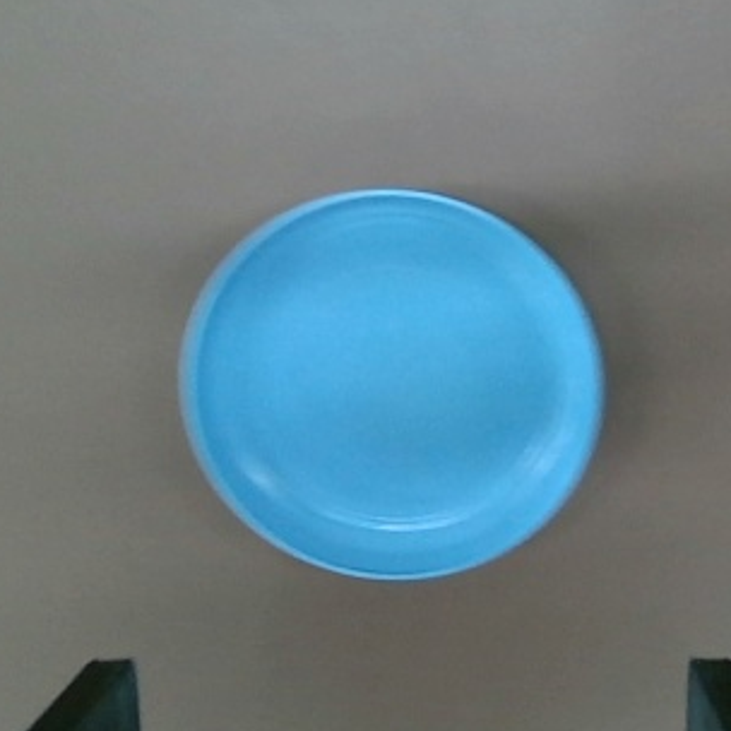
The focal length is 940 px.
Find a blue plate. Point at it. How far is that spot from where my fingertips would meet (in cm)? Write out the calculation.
Where the fingertips would meet: at (415, 680), depth ≈ 16.4 cm
Blue plate: at (388, 371), depth ≈ 46.0 cm
Forward = object depth - fingertip depth = 46.0 - 16.4 = 29.6 cm
Right of the fingertips ≈ -3.2 cm
Down from the fingertips ≈ -4.1 cm
Total distance = √(forward² + right² + down²) = √(29.6² + (-3.2)² + (-4.1)²) = 30.1 cm
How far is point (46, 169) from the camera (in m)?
0.436
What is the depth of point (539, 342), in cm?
45.5
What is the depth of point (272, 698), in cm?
51.4
